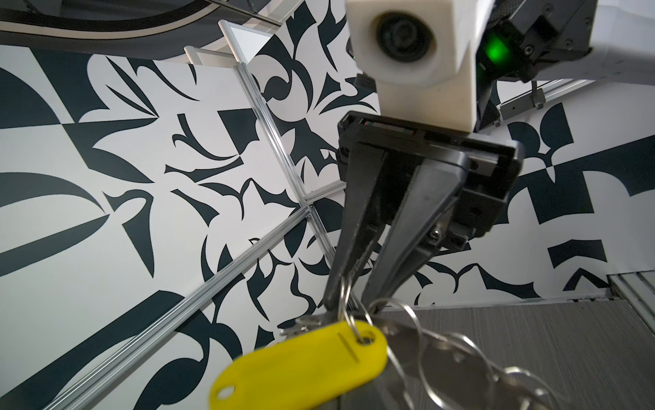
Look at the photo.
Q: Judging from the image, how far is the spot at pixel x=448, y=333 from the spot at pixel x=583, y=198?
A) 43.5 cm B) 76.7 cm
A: A)
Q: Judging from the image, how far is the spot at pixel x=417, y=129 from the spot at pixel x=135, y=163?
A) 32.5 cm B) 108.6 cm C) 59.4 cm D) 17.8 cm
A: C)
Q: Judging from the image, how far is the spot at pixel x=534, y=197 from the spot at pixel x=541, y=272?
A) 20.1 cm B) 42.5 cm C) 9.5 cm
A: A)
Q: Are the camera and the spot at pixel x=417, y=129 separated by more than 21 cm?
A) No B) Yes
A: A)
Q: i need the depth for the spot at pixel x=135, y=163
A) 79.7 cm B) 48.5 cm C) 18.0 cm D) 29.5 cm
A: B)
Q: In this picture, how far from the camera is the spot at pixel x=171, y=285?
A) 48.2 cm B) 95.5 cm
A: A)
